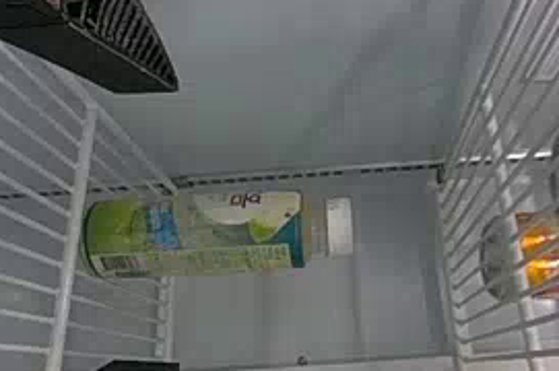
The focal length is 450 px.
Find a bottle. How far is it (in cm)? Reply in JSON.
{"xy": [188, 233], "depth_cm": 28.6}
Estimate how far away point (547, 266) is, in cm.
29.1
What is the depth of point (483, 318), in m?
0.449
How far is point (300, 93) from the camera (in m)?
0.337
